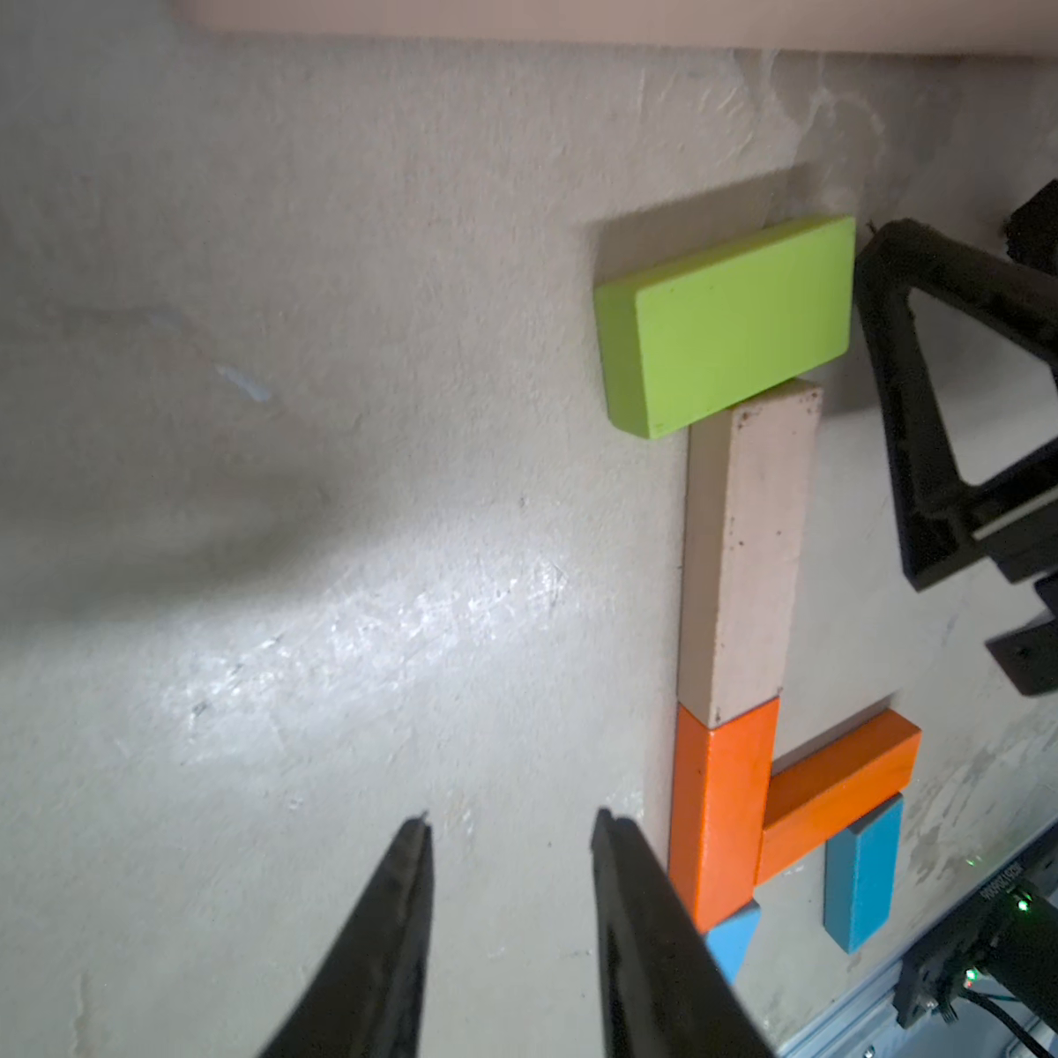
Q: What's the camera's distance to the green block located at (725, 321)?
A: 11.9 cm
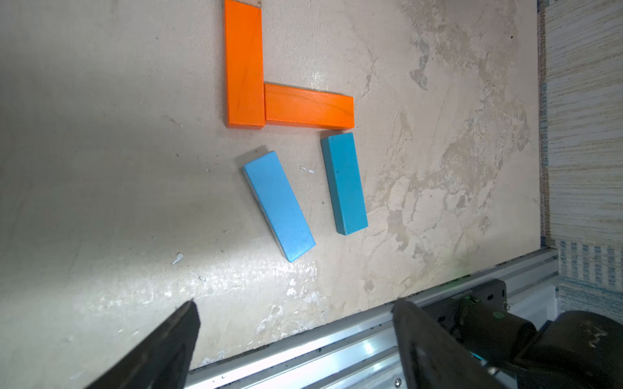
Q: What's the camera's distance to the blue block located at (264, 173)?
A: 17.2 cm
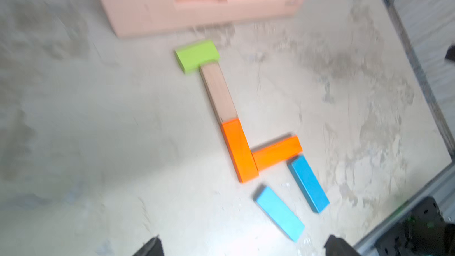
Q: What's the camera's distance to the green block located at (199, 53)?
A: 28.7 cm
